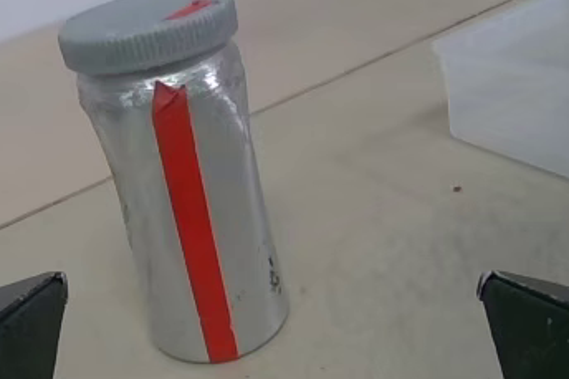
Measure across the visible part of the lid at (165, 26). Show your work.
True size ~ 4.5 cm
Edges: (62, 53), (236, 9)
Apparent size = sqrt((236 - 62)**2 + (53 - 9)**2) = 179 px
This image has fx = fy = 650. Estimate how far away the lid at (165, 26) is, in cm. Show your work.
Depth = focal length * true size / apparent size = 650 * 4.5 / 179 = 16.3 cm
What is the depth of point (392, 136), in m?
0.303
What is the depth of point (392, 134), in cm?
30.5
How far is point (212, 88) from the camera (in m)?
0.165
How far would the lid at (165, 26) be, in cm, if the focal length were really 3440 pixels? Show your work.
Depth = focal length * true size / apparent size = 3440 * 4.5 / 179 = 86.5 cm
